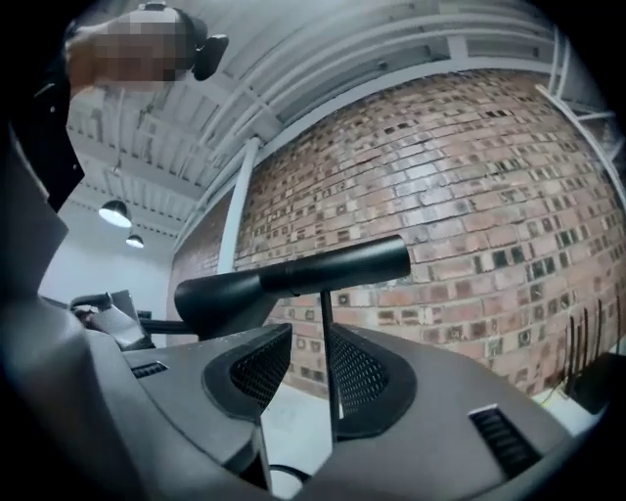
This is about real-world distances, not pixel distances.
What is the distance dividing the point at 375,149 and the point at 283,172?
2.207 feet

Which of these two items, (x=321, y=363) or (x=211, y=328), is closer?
(x=211, y=328)

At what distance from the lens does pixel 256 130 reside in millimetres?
1264

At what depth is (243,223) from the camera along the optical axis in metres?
1.191

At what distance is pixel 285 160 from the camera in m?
1.060

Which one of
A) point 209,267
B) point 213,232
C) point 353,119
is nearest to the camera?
point 353,119

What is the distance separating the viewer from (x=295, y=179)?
90.7cm

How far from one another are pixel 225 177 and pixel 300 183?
4.823 feet

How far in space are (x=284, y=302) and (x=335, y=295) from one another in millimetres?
283

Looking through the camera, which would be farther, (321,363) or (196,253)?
(196,253)

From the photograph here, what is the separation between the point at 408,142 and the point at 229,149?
1.897 m

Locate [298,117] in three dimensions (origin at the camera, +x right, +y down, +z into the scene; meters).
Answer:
(-0.169, -1.618, 1.437)

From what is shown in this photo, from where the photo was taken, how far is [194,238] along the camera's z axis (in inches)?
96.39

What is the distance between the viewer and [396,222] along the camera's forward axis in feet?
1.626

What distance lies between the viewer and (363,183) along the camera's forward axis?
2.013 feet

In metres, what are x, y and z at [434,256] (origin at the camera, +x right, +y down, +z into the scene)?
(0.391, 0.019, 0.396)

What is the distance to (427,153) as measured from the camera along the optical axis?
0.461 metres

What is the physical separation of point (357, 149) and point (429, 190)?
17.34 inches

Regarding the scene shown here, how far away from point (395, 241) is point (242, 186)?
1.188 m

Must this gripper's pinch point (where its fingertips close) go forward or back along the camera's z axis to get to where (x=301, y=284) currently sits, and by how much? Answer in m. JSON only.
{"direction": "forward", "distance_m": 0.057}

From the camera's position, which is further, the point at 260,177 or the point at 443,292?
the point at 260,177

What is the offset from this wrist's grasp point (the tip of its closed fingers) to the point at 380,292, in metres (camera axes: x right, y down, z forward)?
(0.241, 0.088, 0.365)

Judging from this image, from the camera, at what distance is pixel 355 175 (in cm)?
64.7

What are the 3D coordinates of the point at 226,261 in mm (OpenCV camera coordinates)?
(-539, 67, 848)

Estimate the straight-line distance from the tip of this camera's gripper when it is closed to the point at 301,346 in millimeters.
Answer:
607

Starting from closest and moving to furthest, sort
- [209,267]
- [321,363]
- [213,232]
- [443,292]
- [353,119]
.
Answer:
[443,292]
[321,363]
[353,119]
[209,267]
[213,232]

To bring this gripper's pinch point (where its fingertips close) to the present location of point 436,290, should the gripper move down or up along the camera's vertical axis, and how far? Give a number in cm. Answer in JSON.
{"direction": "down", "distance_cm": 6.8}
